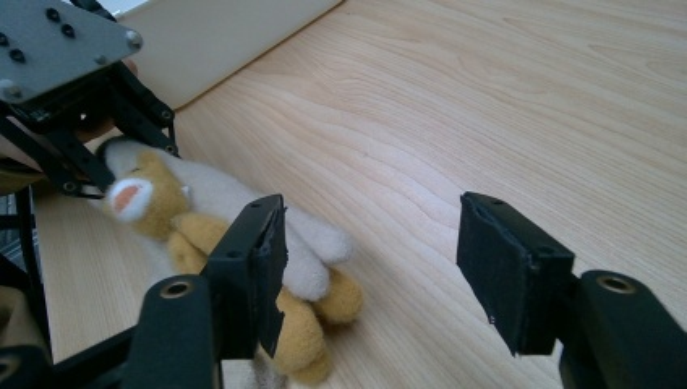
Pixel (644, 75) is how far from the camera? Roughly 23.3 cm from the viewpoint.
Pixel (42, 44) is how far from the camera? Roughly 15.8 cm from the viewpoint.
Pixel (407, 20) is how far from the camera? Roughly 34.0 cm from the viewpoint.
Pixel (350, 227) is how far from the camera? Roughly 21.6 cm from the viewpoint.
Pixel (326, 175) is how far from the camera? Roughly 24.6 cm from the viewpoint.
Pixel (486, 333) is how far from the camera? Roughly 16.5 cm from the viewpoint.
